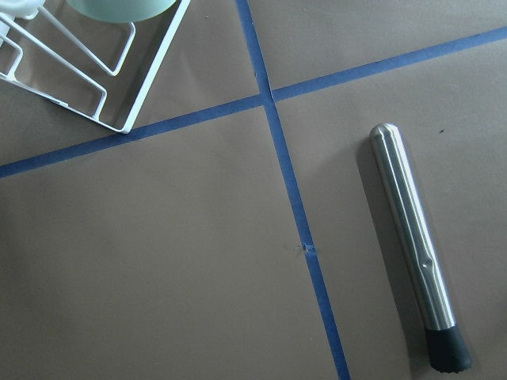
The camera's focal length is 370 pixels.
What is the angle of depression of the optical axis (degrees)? 89
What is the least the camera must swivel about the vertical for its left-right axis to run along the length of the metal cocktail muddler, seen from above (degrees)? 73
